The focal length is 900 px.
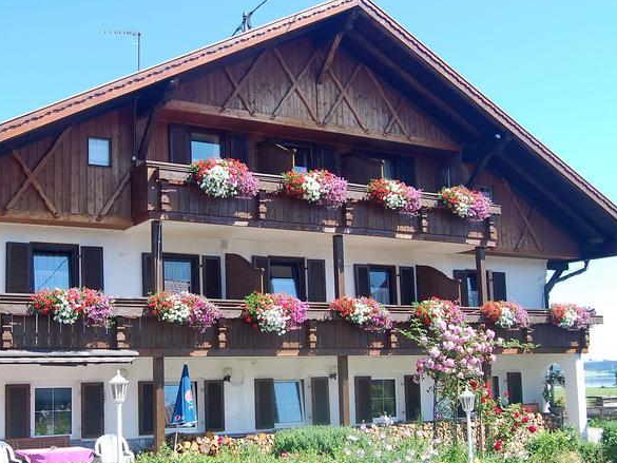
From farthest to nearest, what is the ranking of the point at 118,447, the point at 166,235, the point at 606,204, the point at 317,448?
the point at 606,204, the point at 166,235, the point at 317,448, the point at 118,447

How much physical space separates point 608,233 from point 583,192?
2713 millimetres

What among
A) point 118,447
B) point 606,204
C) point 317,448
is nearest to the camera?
point 118,447

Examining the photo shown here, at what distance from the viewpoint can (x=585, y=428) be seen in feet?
90.5

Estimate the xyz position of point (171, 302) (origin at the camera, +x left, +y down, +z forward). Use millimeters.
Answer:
(2938, 1512, 19011)

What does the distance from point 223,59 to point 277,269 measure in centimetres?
571

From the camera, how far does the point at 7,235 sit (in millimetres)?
19022

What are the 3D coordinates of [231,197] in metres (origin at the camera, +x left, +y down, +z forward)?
(1.77, -0.78, 20.50)

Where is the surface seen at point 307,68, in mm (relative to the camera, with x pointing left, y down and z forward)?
(42, -4200, 23281)

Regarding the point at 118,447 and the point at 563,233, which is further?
the point at 563,233

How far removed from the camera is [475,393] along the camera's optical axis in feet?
62.7

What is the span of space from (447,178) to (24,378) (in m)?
13.5

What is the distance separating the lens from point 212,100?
70.4 ft

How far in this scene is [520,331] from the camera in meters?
25.6

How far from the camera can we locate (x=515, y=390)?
2832 centimetres

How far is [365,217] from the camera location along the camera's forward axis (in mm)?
23016

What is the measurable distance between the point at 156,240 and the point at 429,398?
10.4 m

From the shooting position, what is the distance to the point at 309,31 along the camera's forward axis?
23.4 meters

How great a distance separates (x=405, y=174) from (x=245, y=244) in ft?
18.8

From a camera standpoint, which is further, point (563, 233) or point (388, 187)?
point (563, 233)

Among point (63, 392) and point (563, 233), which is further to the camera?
point (563, 233)

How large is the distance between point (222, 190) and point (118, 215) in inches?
94.1

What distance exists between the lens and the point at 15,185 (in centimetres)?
1868
